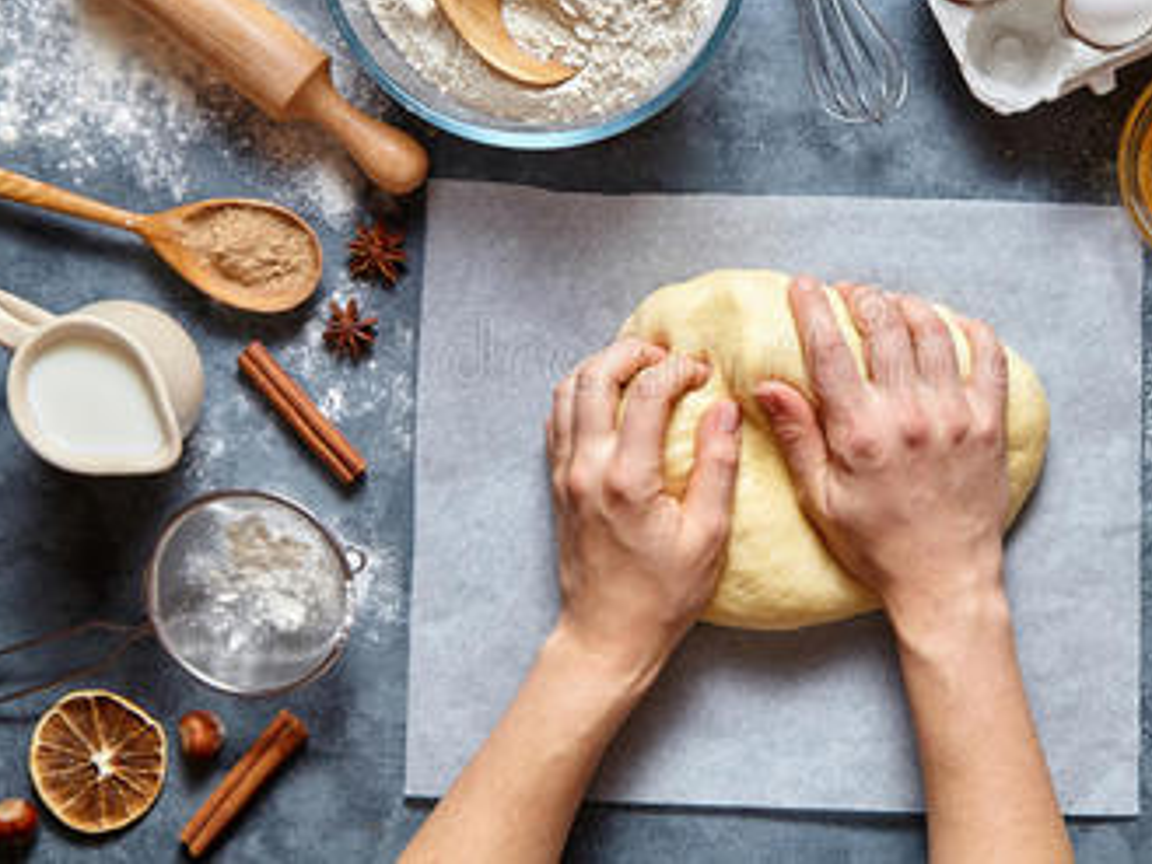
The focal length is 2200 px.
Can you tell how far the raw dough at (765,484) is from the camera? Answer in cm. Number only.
104.0
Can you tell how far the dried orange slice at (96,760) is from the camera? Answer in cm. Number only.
106.0
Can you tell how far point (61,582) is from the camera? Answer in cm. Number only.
107.0
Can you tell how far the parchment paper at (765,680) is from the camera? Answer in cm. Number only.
106.4
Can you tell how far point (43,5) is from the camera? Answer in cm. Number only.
106.5
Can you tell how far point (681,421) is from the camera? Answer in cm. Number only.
103.3
